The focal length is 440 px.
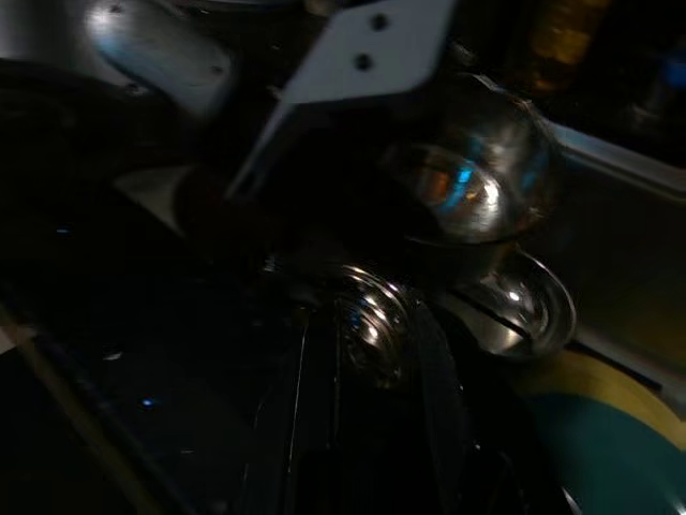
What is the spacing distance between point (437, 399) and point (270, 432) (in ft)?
0.097

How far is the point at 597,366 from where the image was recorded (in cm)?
44.8

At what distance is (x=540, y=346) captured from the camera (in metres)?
0.409

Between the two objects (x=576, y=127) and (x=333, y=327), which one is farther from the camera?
(x=576, y=127)

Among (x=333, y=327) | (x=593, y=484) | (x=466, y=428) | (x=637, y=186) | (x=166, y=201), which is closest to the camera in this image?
(x=466, y=428)

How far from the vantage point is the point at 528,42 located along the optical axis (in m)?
0.487

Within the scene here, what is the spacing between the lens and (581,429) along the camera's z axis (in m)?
0.369

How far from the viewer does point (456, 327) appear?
9.1 centimetres

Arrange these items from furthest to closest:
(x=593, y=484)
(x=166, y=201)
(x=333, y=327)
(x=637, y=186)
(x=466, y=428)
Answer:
(x=637, y=186)
(x=593, y=484)
(x=166, y=201)
(x=333, y=327)
(x=466, y=428)

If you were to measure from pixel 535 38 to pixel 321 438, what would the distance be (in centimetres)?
54.0

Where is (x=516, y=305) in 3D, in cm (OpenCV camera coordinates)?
(18.6, 5.8, 45.4)

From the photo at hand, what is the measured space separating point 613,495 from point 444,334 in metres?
0.365

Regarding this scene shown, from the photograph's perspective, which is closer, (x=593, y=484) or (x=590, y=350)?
(x=593, y=484)

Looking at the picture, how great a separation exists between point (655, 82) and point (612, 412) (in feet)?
1.031

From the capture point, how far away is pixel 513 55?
50.3 cm

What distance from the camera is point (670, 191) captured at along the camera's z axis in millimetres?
395

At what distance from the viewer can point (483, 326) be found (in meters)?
0.443

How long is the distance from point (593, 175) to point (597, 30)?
15.4cm

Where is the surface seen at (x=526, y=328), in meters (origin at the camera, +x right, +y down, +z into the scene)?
(0.187, 0.079, 0.430)

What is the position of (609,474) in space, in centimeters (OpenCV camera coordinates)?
(22.0, 18.4, 34.8)

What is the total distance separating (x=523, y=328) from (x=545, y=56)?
0.996 feet

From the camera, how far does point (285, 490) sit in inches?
2.37

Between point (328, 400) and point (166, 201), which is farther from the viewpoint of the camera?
point (166, 201)
